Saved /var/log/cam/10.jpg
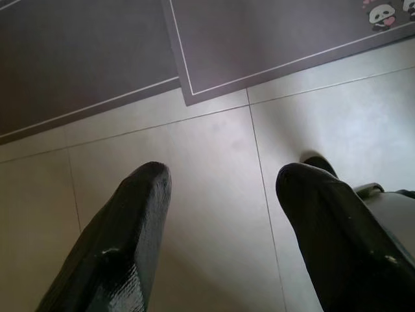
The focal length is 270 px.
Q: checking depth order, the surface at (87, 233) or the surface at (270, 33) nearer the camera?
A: the surface at (87, 233)
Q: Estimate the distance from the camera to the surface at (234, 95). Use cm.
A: approximately 64.0 cm
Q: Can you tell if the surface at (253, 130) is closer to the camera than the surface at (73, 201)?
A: yes
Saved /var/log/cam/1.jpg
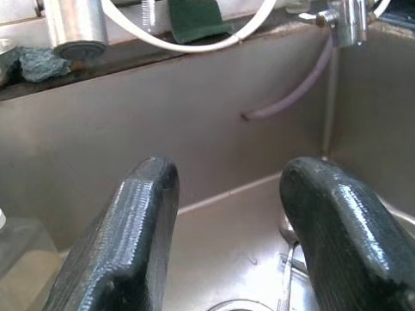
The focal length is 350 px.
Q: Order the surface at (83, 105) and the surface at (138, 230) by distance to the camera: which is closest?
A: the surface at (138, 230)
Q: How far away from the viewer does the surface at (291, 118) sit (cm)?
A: approximately 46.8 cm
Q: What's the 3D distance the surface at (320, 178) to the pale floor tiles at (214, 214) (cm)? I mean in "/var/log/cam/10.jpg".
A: approximately 61.2 cm
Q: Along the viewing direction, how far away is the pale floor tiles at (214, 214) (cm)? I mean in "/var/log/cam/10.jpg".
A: approximately 66.9 cm
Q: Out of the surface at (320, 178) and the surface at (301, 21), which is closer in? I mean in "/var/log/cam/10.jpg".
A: the surface at (320, 178)
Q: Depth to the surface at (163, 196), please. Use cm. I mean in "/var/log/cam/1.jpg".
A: approximately 7.4 cm
